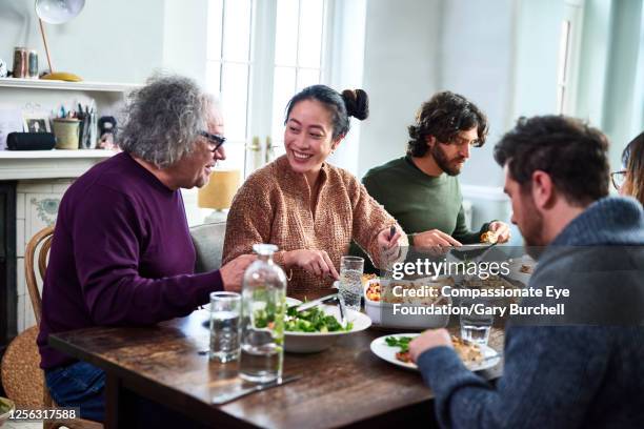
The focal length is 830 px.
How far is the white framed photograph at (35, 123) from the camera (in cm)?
358.2
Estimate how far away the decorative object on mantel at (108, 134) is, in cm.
384.2
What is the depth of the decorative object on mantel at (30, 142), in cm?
347.1
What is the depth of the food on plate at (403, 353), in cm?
173.4
